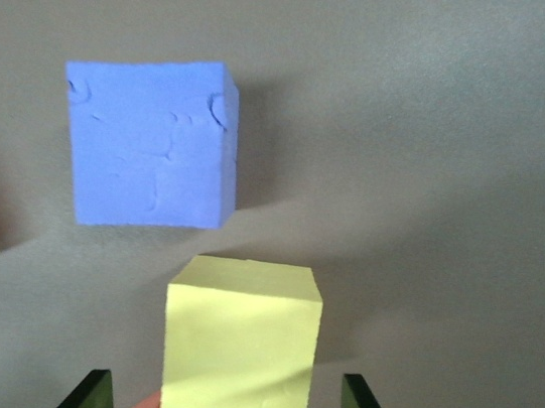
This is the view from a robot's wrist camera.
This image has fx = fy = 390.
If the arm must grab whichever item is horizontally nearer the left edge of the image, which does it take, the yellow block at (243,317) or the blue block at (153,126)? the blue block
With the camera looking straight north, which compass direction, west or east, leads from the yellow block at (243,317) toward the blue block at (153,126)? west
